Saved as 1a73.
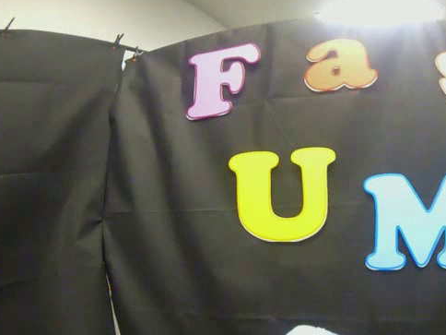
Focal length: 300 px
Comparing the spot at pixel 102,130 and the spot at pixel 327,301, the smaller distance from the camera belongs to the spot at pixel 327,301.
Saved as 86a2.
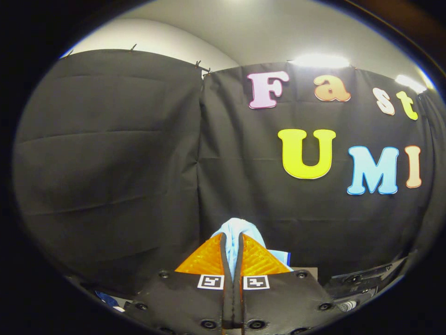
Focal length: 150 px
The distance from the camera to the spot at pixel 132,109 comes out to 62.5 centimeters.
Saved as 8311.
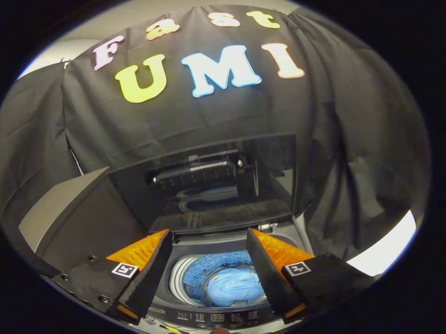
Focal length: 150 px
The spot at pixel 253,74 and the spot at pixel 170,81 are 42.4 centimeters apart.
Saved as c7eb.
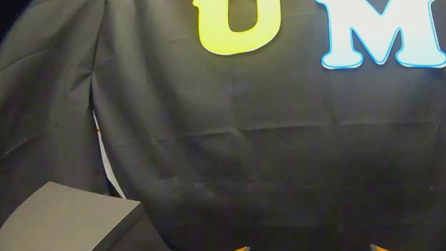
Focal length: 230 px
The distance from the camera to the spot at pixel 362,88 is 53.5 centimeters.
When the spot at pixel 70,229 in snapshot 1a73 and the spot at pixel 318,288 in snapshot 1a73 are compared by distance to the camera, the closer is the spot at pixel 318,288 in snapshot 1a73.
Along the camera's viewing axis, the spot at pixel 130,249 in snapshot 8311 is 8.5 centimeters out.
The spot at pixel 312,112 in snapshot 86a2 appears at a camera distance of 69.8 centimeters.
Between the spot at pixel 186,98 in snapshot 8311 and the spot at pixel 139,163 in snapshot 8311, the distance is 58.8 centimeters.
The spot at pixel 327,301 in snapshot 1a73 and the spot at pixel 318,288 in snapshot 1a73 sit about 5.3 centimeters from each other.
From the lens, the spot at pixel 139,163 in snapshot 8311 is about 25.3 centimeters away.
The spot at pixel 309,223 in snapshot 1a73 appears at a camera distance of 82.5 centimeters.
